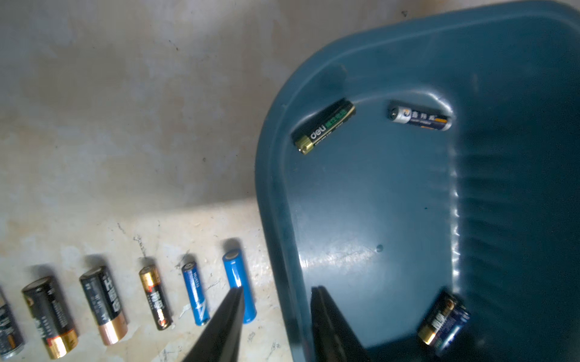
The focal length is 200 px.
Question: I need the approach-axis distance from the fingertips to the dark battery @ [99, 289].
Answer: 2.4 cm from the fingertips.

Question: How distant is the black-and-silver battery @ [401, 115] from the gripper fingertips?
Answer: About 12.8 cm from the black-and-silver battery @ [401, 115].

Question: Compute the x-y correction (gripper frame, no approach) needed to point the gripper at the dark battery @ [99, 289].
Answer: The sideways and vertical offset from the gripper's axis to the dark battery @ [99, 289] is 11.8 cm to the left and 2.8 cm down.

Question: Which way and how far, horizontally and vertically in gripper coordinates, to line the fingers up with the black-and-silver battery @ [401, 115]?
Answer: Move the gripper 7.9 cm to the right and 6.4 cm up.

